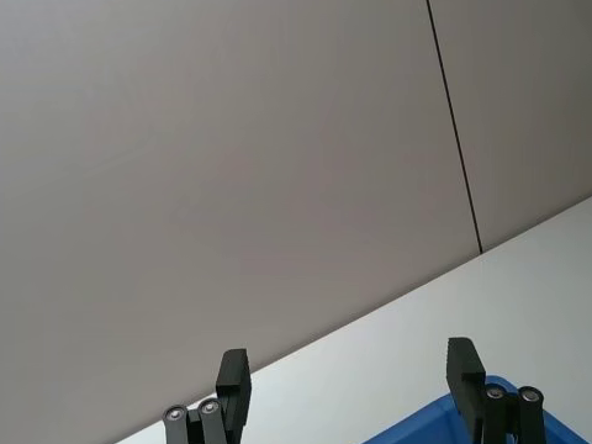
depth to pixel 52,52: 448 mm.
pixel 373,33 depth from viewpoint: 550 mm.
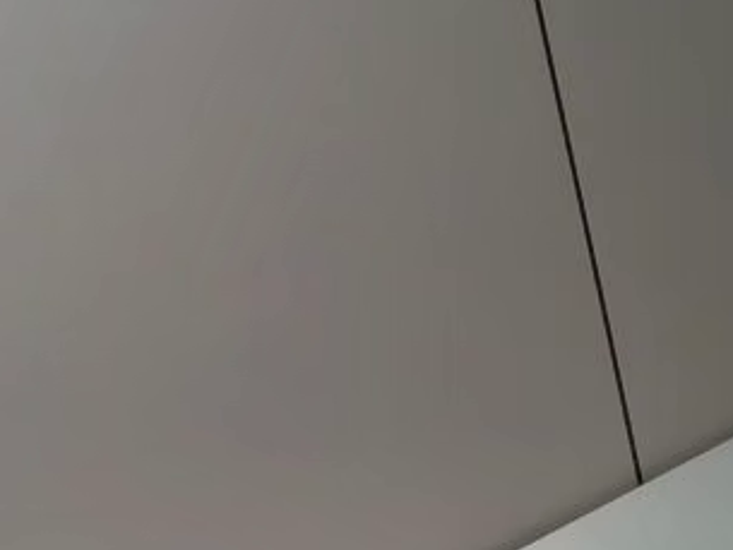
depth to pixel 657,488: 667 mm.
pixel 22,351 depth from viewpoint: 494 mm.
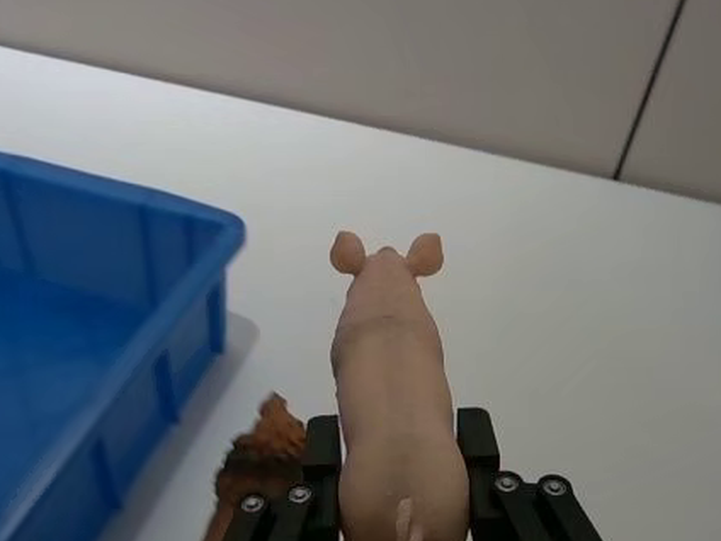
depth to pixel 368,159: 506 mm.
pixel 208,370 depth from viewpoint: 335 mm.
